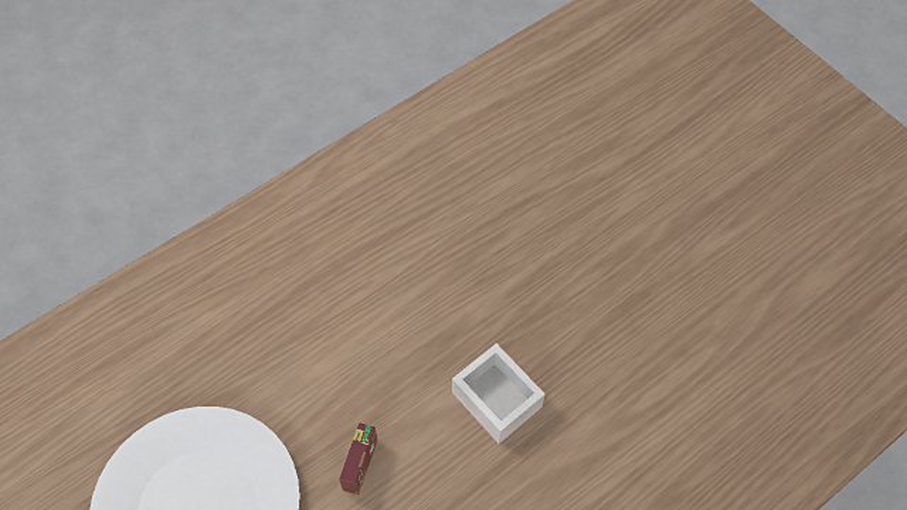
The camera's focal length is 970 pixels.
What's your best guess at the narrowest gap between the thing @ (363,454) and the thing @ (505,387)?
0.095 m.
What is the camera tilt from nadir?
29°.
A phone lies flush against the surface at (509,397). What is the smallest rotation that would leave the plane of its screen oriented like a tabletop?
0°.
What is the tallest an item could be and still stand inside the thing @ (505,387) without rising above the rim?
0.032 m.
